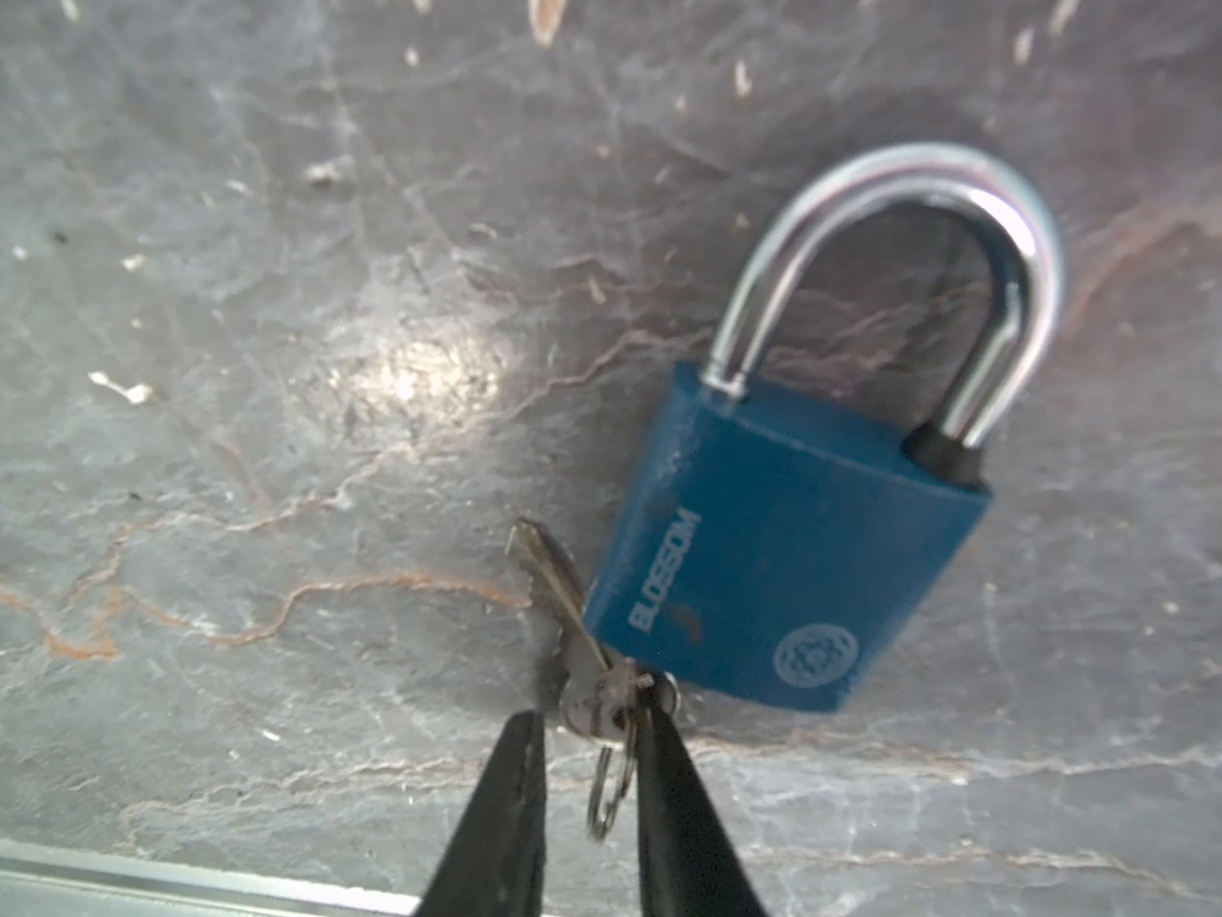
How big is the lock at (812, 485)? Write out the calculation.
Actual size ≈ 6.2 cm
Opposite edges: (730, 694), (946, 144)
Size in pixels = √((946 − 730)² + (694 − 144)²) = 591 px
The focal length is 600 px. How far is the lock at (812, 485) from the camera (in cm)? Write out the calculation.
Distance from the camera = focal length × actual size / size in pixels = 600 × 6.2 / 591 = 6.3 cm
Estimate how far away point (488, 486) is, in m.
0.084
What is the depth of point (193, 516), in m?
0.092
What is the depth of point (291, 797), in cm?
12.2
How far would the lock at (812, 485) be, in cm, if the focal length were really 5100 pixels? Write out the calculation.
Distance from the camera = focal length × actual size / size in pixels = 5100 × 6.2 / 591 = 53.5 cm
